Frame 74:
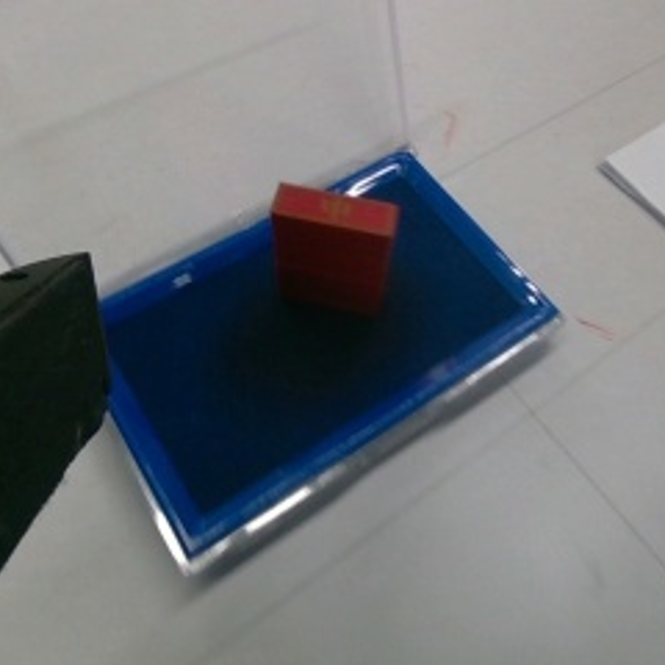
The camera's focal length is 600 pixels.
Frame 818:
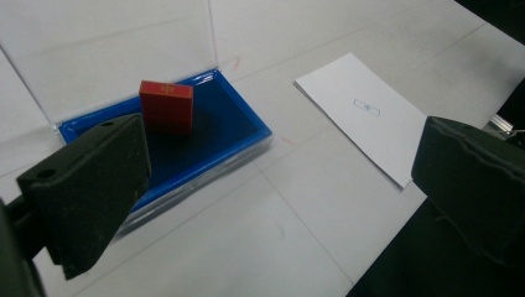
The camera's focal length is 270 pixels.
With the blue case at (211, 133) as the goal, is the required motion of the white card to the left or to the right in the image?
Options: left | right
left
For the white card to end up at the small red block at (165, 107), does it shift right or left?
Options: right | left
left
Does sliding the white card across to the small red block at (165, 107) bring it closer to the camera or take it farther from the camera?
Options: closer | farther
closer
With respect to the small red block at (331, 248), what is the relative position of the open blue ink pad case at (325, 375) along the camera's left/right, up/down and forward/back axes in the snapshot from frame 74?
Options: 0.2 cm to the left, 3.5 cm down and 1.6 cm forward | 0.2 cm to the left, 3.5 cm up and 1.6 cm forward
0.2 cm to the left, 3.5 cm down and 1.6 cm forward
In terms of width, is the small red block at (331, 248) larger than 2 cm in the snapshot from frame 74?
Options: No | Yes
Yes
